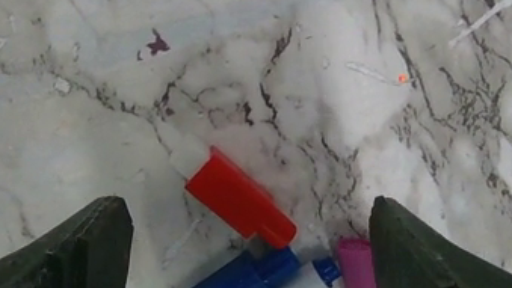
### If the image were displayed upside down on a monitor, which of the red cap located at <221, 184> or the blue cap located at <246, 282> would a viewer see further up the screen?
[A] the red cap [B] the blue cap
[B]

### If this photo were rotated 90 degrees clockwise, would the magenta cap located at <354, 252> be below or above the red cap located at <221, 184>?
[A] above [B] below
[B]

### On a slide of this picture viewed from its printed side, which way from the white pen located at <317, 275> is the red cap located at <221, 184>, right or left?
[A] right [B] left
[B]

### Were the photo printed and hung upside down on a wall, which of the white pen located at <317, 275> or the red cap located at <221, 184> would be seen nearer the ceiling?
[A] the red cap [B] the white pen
[B]

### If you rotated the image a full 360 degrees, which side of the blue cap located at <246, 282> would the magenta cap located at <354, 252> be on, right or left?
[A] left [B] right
[B]

